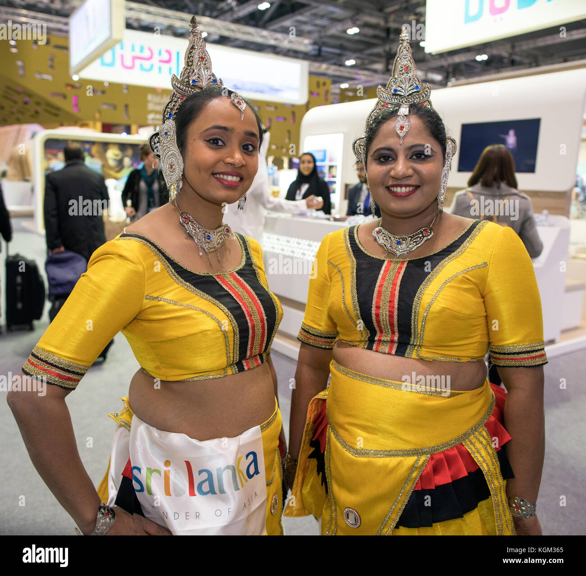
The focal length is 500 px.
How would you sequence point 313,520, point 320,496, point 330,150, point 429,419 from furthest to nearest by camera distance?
1. point 330,150
2. point 313,520
3. point 320,496
4. point 429,419

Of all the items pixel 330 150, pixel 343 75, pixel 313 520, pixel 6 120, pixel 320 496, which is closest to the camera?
pixel 320 496

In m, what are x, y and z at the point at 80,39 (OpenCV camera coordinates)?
(-2.35, -2.75, 5.52)

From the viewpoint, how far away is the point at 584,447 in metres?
2.93

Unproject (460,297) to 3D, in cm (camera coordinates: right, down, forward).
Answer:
(40, 2, 120)

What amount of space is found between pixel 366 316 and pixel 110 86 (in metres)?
11.2

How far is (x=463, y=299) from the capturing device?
1197 mm

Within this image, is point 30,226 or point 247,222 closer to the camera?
point 247,222

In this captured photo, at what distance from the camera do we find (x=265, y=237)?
4.78 metres

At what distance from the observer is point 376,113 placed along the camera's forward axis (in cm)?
130

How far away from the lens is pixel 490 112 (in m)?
5.58

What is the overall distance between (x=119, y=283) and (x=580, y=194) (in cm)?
1124

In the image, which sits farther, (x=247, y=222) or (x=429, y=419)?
(x=247, y=222)

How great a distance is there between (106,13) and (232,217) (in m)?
2.12

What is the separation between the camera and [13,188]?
12.8 meters

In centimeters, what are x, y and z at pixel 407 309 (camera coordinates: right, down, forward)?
(28, 5, 123)

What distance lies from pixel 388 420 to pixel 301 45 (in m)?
12.2

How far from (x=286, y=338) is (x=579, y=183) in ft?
26.4

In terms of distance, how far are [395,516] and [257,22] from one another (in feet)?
41.5

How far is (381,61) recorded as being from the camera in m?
14.6

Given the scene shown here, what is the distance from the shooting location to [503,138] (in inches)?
215

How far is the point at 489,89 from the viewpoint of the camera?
5586 millimetres
